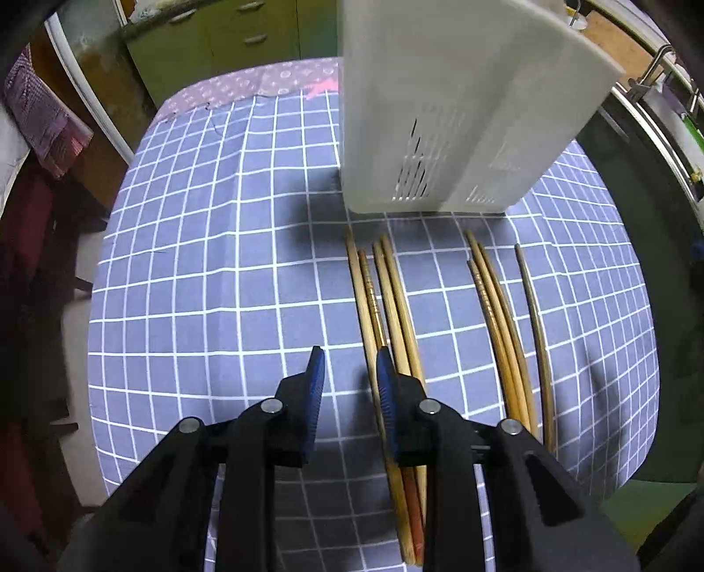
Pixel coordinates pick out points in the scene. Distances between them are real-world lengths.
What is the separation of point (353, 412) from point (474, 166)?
16.0cm

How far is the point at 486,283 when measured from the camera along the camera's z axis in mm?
172

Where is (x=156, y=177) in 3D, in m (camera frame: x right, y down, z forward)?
(-0.188, -0.109, 0.198)

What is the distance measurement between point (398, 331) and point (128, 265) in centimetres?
21.8

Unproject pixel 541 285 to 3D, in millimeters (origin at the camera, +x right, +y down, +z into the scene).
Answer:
(151, -3, 174)

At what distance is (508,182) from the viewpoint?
0.488ft

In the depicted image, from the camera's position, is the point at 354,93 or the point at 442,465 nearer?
the point at 442,465

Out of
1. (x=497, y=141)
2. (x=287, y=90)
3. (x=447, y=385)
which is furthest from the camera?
(x=287, y=90)

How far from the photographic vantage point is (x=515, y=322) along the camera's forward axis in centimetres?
16.5

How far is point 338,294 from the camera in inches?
6.58

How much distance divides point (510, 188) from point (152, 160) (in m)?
0.331

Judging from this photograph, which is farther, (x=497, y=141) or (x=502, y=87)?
(x=497, y=141)

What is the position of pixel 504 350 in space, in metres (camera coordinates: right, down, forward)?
(0.104, 0.041, 0.156)

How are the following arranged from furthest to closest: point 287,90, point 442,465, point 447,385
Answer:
point 287,90 → point 447,385 → point 442,465

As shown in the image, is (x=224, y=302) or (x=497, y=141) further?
(x=224, y=302)

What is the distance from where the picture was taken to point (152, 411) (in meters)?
0.137

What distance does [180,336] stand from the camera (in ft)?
0.507

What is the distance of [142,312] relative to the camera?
0.158m

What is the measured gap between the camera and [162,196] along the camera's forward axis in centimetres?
19.0

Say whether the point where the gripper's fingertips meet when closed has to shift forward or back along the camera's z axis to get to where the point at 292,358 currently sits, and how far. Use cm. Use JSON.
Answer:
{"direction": "forward", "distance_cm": 2.4}

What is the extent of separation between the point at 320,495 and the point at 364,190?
0.189 m

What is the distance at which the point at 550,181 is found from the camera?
0.699ft

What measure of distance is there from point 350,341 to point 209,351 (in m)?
0.091

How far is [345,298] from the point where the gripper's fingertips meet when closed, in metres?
0.046

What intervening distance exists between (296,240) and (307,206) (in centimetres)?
2.9

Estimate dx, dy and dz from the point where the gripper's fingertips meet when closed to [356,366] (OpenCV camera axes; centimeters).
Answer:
(0.4, 1.0, 2.4)

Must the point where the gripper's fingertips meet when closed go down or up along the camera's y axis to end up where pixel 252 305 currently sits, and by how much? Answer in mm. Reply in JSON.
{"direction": "up", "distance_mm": 24}
